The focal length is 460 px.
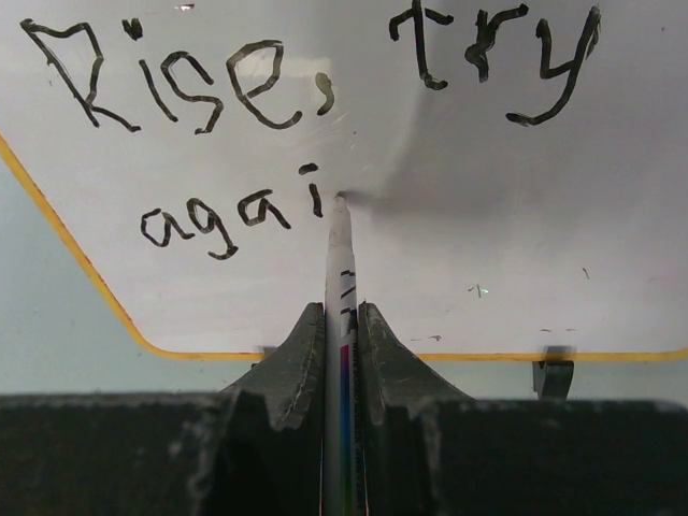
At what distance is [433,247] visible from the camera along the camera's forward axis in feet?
0.63

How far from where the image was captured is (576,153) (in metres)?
0.16

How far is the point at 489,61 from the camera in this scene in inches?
5.47

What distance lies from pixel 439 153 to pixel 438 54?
0.03 meters

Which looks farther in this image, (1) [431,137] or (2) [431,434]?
(1) [431,137]

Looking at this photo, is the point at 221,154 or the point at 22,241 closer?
the point at 221,154

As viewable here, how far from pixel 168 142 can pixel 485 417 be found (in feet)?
0.54

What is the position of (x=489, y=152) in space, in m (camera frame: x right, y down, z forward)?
(0.050, -0.037, 0.160)

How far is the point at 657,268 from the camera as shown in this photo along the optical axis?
188mm

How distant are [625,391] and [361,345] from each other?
0.21m

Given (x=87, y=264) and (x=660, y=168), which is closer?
(x=660, y=168)

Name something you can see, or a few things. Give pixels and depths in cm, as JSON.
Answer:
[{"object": "white marker", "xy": [341, 254], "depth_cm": 15.5}]

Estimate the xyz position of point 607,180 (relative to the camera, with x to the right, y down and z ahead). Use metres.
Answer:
(0.093, -0.028, 0.162)

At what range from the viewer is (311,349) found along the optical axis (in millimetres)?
102

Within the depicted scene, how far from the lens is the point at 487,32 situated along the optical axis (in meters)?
0.13

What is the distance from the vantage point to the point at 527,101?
0.15m

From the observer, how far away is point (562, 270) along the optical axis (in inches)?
7.65

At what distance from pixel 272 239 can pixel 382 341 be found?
10.4cm
